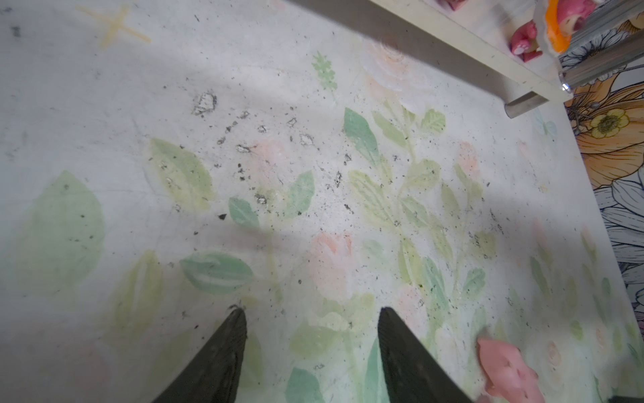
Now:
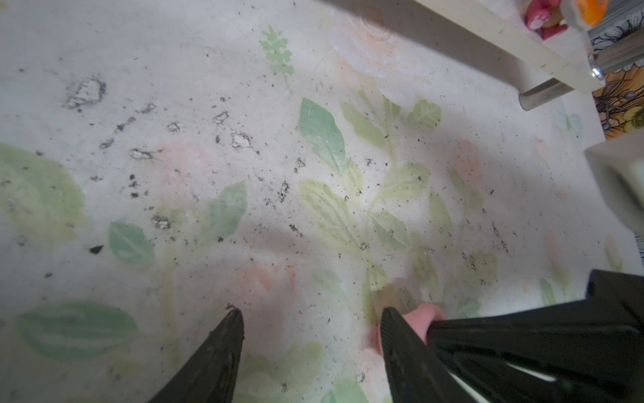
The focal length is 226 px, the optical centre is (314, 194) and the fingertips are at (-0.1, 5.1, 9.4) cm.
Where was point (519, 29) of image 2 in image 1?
[506, 54]
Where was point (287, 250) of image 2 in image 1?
[344, 223]
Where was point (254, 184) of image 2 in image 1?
[318, 173]
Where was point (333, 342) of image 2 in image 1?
[381, 294]
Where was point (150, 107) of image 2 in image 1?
[245, 114]
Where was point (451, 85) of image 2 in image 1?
[452, 96]
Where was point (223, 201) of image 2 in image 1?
[299, 185]
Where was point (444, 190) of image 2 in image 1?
[452, 181]
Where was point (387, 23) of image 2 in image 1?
[400, 47]
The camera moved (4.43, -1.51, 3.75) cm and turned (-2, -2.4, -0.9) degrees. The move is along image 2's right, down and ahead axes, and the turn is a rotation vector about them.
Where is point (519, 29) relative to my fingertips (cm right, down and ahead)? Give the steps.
Same point in image 1: (506, 54)
Lens distortion: small
Corrected for the turn = (506, 54) rotated by (2, 2.4, 0.9) degrees = (530, 40)
Disparity in x = 530 - 519 = 11 px
Pixels from centre = 530 - 314 = 216 px
Depth = (focal length * move right - pixels from centre * move ahead) / disparity = (226 * 4.43 - 216 * 3.75) / 11 = (1001.18 - 810) / 11 = 191.18 / 11 = 17.4 cm
Right of the camera ~ 15.9 cm
Down from the camera ~ -11.9 cm
From the fingertips = (right, down, depth) - fingertips = (15.9, -11.9, 17.4) - (-0.1, 5.1, 9.4) = (16.0, -17.0, 8.0) cm
Between the fingers? no
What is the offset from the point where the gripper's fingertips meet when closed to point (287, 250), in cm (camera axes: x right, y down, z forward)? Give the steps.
Same point in image 1: (344, 223)
Lens distortion: small
Corrected for the turn = (344, 223) rotated by (2, 2.4, 0.9) degrees = (353, 216)
Disparity in x = 353 - 287 = 66 px
Pixels from centre = 353 - 314 = 39 px
Depth = (focal length * move right - pixels from centre * move ahead) / disparity = (226 * 4.43 - 39 * 3.75) / 66 = (1001.18 - 146.25) / 66 = 854.93 / 66 = 13.0 cm
Right of the camera ~ -1.5 cm
Down from the camera ~ 3.0 cm
From the fingertips = (right, down, depth) - fingertips = (-1.5, 3.0, 13.0) - (-0.1, 5.1, 9.4) = (-1.4, -2.1, 3.6) cm
Between the fingers? no
